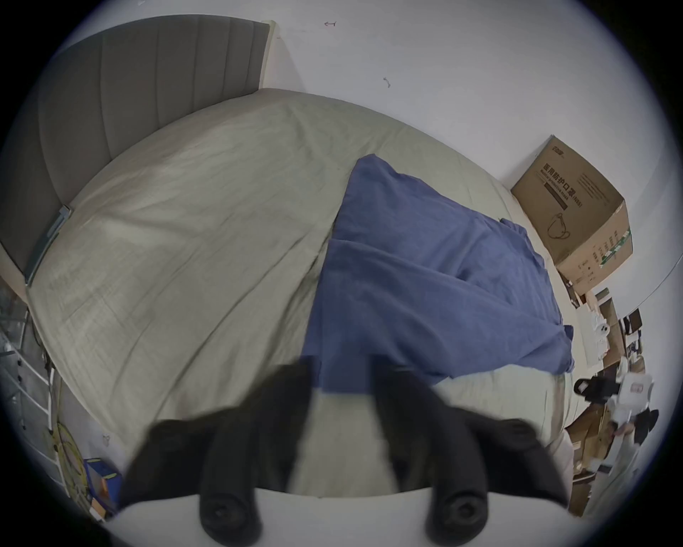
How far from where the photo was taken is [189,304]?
0.140 meters

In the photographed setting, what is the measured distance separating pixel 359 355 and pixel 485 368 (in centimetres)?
16.3

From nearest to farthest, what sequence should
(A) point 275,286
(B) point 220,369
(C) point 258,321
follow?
(B) point 220,369
(C) point 258,321
(A) point 275,286

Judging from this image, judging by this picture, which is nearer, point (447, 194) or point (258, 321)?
point (258, 321)

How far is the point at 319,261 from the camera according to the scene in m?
0.201

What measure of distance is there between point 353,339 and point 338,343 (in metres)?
0.013

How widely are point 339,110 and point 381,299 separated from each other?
2.407 ft

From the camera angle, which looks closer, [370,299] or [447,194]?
[370,299]

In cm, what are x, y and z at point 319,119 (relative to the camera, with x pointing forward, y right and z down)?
(45.1, -6.1, -42.8)

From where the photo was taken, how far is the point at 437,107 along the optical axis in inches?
26.15

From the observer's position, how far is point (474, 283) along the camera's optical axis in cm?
25.0

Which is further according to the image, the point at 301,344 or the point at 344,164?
the point at 344,164

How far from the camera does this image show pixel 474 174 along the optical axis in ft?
2.118

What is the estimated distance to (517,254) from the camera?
37.7 centimetres

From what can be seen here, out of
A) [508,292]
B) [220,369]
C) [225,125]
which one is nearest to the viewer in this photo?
[220,369]

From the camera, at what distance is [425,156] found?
51.6 centimetres

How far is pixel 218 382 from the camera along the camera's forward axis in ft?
0.386

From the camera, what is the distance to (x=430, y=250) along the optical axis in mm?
258

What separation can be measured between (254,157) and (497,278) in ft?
1.491

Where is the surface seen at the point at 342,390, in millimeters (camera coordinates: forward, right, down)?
(139, 1, 88)

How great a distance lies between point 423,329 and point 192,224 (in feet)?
0.860

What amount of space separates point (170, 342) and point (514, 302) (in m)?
0.459

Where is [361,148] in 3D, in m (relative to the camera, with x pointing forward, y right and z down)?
(0.394, 0.044, -0.281)
